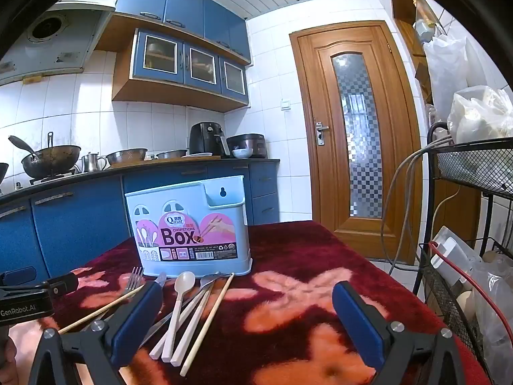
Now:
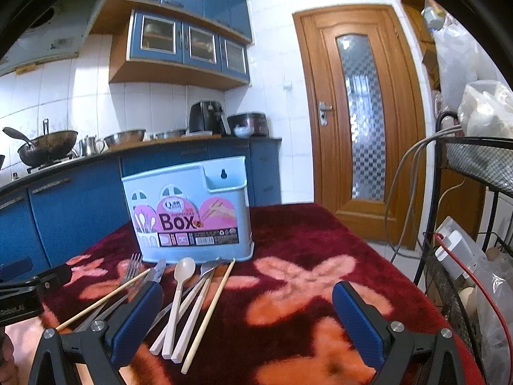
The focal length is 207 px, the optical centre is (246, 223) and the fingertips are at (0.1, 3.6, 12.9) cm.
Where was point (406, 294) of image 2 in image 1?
[402, 300]
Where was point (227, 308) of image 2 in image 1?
[225, 317]
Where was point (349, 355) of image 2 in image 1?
[347, 358]
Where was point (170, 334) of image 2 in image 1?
[170, 339]
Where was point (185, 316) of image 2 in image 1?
[185, 324]
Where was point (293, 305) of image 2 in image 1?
[289, 314]
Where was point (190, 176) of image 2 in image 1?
[191, 192]
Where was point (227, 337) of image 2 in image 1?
[226, 343]
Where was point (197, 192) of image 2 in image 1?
[197, 209]
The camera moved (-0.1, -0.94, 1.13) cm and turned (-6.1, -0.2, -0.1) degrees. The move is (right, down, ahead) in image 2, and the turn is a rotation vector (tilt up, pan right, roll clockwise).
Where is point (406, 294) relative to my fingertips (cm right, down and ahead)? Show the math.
Same point in image 1: (402, 300)
Lens distortion: too large to triangulate
Depth by eye ≈ 15.8 cm
Right of the camera ≈ 16.6 cm
Down from the camera ≈ 7.3 cm
Offset = (right, down, depth) - fingertips = (16.6, 7.3, 15.8) - (0.1, 3.6, 12.9) = (16.5, 3.7, 2.9) cm
Between the fingers? no
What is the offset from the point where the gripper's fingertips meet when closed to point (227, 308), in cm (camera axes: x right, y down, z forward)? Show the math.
Same point in image 1: (225, 317)
Lens distortion: too large to triangulate
Depth by eye ≈ 18.9 cm
Right of the camera ≈ -1.9 cm
Down from the camera ≈ 8.2 cm
Offset = (right, down, depth) - fingertips = (-1.9, 8.2, 18.9) - (0.1, 3.6, 12.9) = (-2.0, 4.6, 6.0) cm
Between the fingers? no
